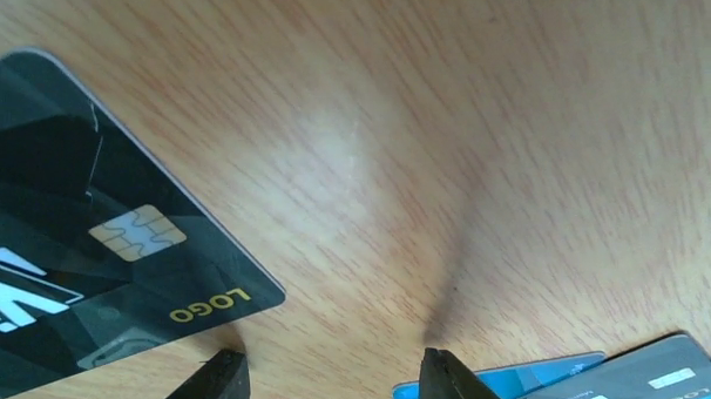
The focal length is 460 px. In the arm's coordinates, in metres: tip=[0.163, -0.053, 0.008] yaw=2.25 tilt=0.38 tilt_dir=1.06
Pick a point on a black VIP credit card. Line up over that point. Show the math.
Black VIP credit card: at (94, 264)
Spot straight below the gripper: (332, 354)
Gap right in the picture ~ -0.036 m
Gap up in the picture ~ 0.037 m
Picture right, in the arm's axes = (cos(yaw), sin(yaw)) = (cos(2.25), sin(2.25)) = (-0.628, 0.778)
Picture up, in the arm's axes = (-sin(yaw), cos(yaw)) = (-0.778, -0.628)
Move = gap right * picture right + gap up * picture up = -0.036 * (-0.628, 0.778) + 0.037 * (-0.778, -0.628) = (-0.006, -0.051) m
Goal = tip + move = (0.163, -0.053) + (-0.006, -0.051) = (0.157, -0.104) m
Length of the move = sqrt((-0.006)**2 + (-0.051)**2) = 0.051 m
Lined up before the move (within 0.02 m)? 0.051 >= 0.02, so no
